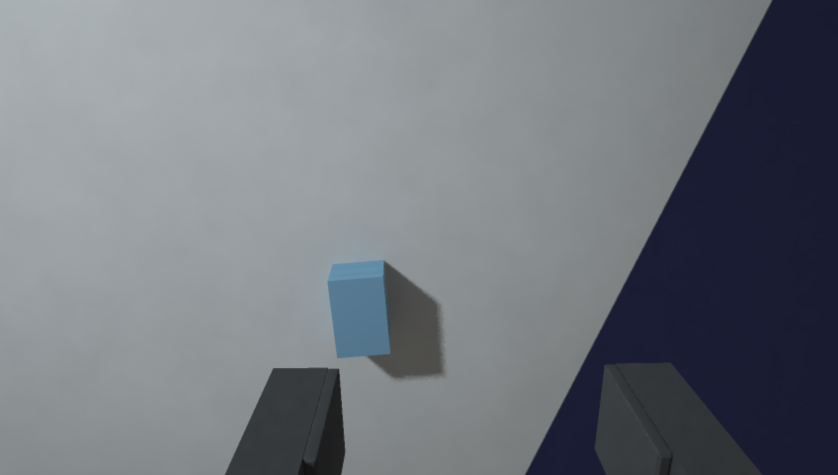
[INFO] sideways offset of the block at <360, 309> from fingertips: 2.2 in left
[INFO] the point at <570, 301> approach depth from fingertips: 12.7 in
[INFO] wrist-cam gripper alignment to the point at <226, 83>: 6.0 in left, 1.8 in up
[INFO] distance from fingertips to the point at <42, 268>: 17.5 in
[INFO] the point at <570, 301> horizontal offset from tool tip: 4.8 in right
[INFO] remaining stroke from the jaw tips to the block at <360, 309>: 10.9 in
